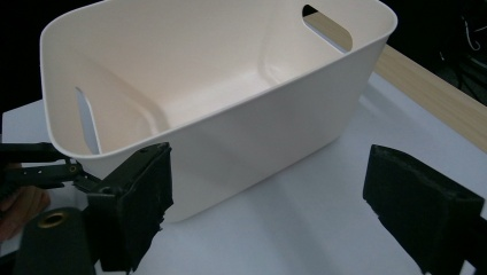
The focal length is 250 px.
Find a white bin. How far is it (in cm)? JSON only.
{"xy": [210, 76], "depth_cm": 34.8}
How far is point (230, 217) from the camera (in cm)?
26.0
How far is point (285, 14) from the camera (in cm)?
31.0
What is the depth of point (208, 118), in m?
0.144
